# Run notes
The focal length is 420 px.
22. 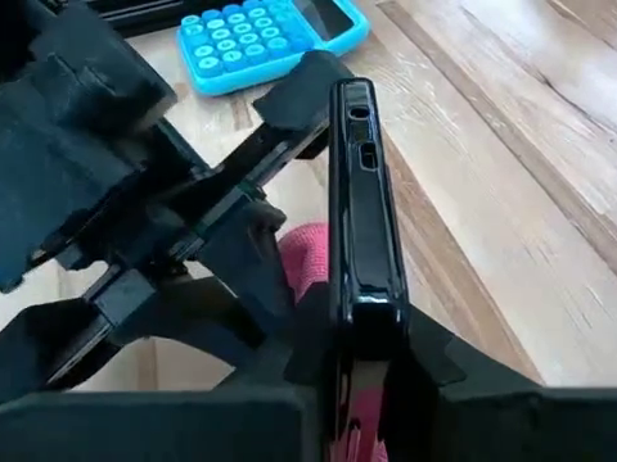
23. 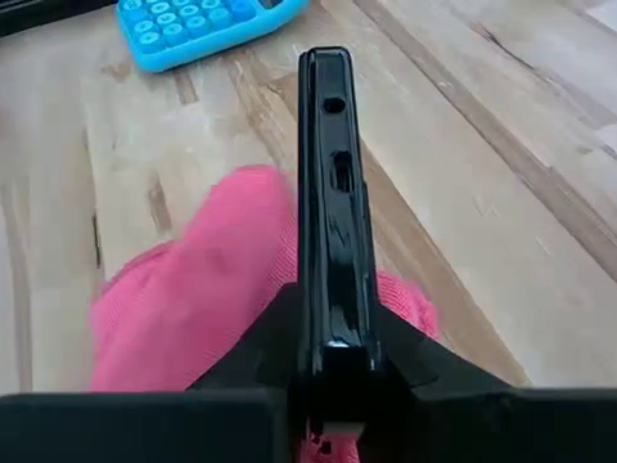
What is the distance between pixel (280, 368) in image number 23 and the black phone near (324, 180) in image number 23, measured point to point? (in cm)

3.4

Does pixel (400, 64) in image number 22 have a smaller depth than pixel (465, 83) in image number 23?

No.

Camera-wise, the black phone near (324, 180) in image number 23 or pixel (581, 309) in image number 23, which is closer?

black phone near (324, 180) in image number 23

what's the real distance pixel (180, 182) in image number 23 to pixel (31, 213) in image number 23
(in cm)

9.1

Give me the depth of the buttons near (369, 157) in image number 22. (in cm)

8.2

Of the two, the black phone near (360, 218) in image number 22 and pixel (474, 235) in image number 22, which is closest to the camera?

black phone near (360, 218) in image number 22

